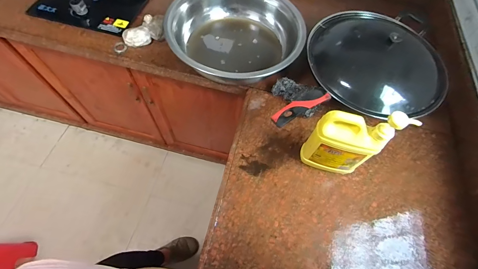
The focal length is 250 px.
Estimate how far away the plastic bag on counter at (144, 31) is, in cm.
74.5
